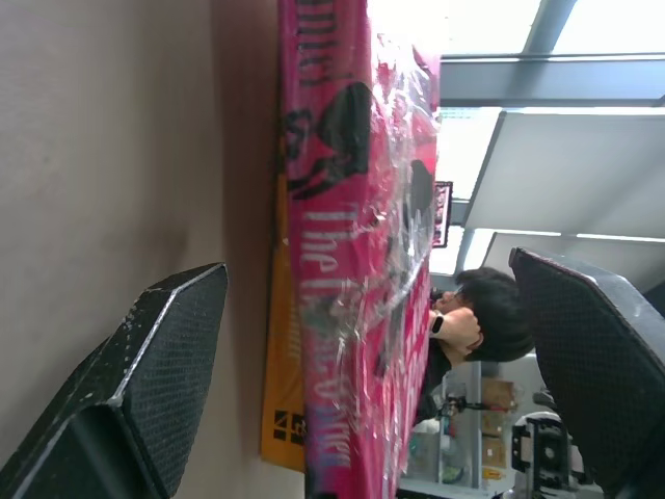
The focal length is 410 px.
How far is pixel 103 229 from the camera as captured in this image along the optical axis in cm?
7.9

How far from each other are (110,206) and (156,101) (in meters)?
0.03

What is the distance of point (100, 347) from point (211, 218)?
52 mm

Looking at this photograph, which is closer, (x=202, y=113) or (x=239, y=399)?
(x=202, y=113)

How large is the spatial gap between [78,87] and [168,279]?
0.04 meters

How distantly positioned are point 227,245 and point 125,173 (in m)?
0.04

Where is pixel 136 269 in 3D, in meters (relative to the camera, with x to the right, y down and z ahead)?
(-0.043, 0.004, 0.088)

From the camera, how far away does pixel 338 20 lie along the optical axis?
94 mm

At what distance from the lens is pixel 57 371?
0.07 metres

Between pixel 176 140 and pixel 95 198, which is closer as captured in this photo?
pixel 95 198

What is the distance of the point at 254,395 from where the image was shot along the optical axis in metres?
0.15

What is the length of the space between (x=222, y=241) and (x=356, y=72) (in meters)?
0.06

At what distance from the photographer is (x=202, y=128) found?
4.19 inches

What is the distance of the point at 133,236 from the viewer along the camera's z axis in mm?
87

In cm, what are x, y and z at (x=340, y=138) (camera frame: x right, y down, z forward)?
(0.2, -2.8, 10.1)

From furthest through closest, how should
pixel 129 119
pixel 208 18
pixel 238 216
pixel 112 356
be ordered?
pixel 238 216, pixel 208 18, pixel 129 119, pixel 112 356

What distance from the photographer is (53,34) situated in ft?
0.22

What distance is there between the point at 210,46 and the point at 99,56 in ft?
0.12

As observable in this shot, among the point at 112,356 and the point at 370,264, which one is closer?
the point at 112,356

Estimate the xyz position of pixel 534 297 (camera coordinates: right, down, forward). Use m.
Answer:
(0.044, 0.010, 0.090)

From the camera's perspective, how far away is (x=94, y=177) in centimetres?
7.6

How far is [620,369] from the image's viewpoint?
0.06m

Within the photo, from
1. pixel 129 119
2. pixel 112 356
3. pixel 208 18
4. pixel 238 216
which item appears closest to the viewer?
pixel 112 356
